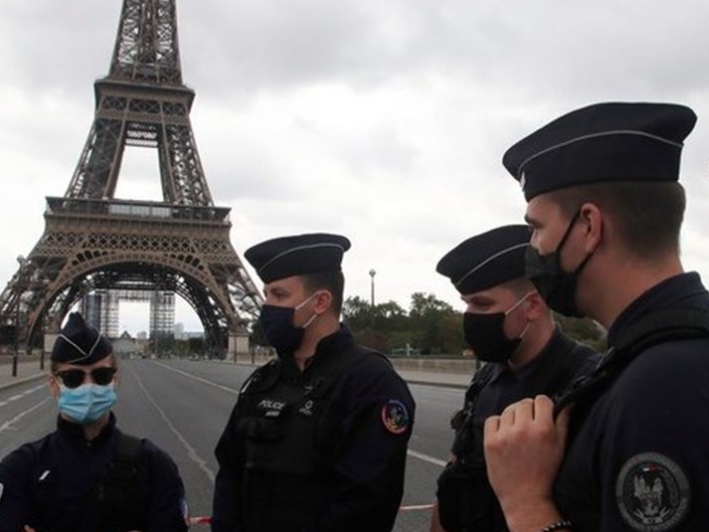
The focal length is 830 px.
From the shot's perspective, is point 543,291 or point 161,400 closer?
point 543,291

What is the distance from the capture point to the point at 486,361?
3408 mm

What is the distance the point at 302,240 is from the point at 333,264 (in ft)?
0.58

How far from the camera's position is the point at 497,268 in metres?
3.41

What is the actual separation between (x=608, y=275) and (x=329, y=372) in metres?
1.78

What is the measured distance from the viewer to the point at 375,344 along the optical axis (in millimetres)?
63717

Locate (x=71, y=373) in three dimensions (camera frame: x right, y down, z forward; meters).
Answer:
(-1.18, 0.45, 3.48)

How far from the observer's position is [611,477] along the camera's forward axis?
147 cm

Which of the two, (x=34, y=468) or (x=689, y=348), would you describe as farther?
(x=34, y=468)

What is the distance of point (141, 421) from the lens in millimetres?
17931

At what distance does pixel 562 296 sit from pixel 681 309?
0.32 meters

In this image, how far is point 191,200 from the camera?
69.7m

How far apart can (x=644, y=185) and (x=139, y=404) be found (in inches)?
892

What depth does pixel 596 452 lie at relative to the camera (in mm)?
1565

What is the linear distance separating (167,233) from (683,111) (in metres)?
69.6

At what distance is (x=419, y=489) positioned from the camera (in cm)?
929

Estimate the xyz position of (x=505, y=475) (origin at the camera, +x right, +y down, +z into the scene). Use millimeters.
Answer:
(313, 435, 1726)

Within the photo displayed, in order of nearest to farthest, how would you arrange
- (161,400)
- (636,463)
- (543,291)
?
(636,463) → (543,291) → (161,400)

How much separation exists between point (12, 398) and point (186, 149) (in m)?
46.8

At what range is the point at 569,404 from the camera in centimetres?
172

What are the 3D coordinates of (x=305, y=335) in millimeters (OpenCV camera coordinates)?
(-212, 303, 3633)

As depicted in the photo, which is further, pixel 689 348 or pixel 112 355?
pixel 112 355

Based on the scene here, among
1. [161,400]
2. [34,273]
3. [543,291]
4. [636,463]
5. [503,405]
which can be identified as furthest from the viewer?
[34,273]
